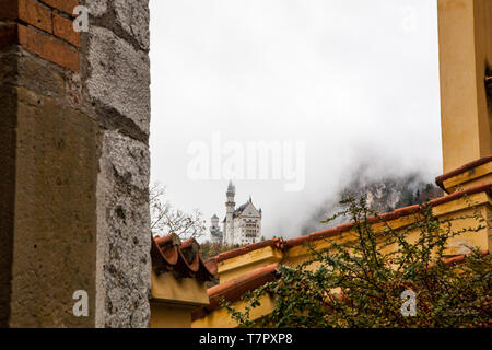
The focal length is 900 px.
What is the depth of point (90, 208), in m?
2.896
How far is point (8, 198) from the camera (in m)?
2.711
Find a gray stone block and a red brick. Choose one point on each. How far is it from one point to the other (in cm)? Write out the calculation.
Gray stone block: at (124, 232), depth: about 301.3 cm
Red brick: at (49, 47), depth: about 287.9 cm
Gap in the image plane: about 63.5 cm
Depth gap = 301.3 - 287.9 = 13.4 cm
Distance = sqrt(gap in the image plane^2 + depth gap^2) = sqrt(63.5^2 + 13.4^2) = 64.9 cm
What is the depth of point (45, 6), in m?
2.873
